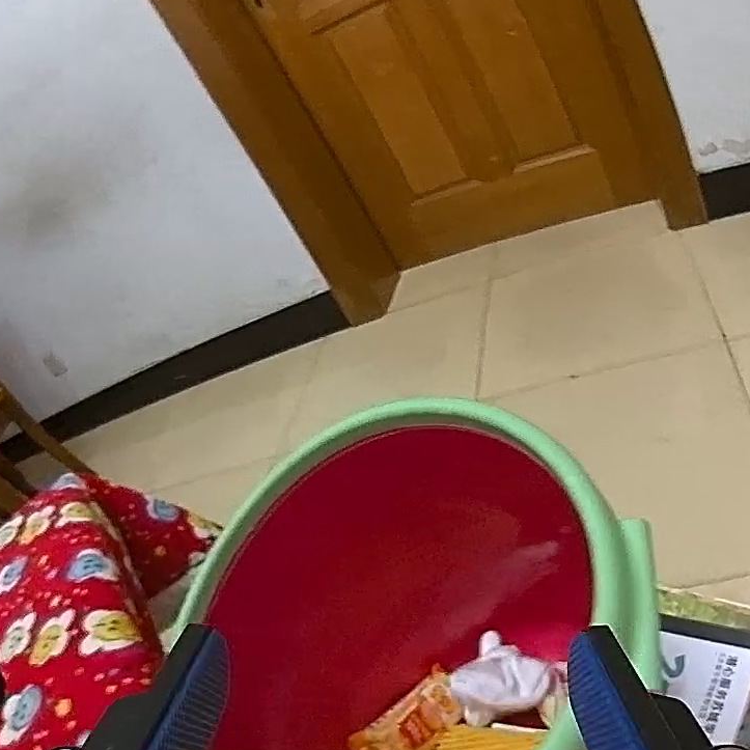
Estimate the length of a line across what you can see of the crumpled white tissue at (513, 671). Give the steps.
True span ≈ 7.4 cm
Opposite edges: (450, 688), (549, 662)
Apparent span = √((549 - 450)² + (688 - 662)²) = 102 px
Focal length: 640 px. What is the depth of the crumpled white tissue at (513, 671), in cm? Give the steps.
Distance = focal length × true span / apparent span = 640 × 7.4 / 102 = 46.4 cm
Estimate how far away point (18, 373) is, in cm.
210.9
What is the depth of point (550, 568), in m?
0.402
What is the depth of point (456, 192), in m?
1.635
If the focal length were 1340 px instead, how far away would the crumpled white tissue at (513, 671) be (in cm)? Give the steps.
Distance = focal length × true span / apparent span = 1340 × 7.4 / 102 = 97.2 cm
